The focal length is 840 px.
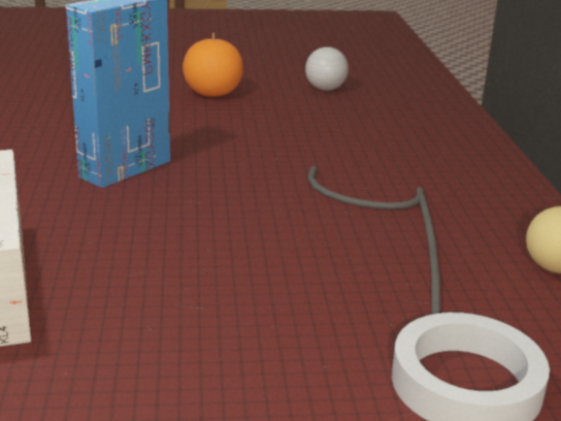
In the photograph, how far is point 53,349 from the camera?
60.4 cm

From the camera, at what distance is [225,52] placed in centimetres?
105.4

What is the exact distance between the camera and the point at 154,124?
2.843 ft

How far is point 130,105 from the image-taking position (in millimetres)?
832

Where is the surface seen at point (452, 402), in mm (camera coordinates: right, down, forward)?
(109, 122, 538)

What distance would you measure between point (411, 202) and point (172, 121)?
33.3cm

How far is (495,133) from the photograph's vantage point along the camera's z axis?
3.326 feet

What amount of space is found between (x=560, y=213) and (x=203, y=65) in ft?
1.668

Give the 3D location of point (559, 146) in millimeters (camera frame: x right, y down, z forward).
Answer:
(433, -100, 1312)

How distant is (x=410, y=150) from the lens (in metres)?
0.958

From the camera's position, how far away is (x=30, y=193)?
82.3 cm

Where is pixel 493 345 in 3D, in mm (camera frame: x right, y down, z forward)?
(153, 97, 611)

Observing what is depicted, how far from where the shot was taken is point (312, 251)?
2.443 ft

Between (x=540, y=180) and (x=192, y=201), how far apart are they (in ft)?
1.221

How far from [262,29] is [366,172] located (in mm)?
574

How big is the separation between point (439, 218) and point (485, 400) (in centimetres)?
29.7

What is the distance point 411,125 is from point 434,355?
0.464m

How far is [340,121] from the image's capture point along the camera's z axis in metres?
1.031
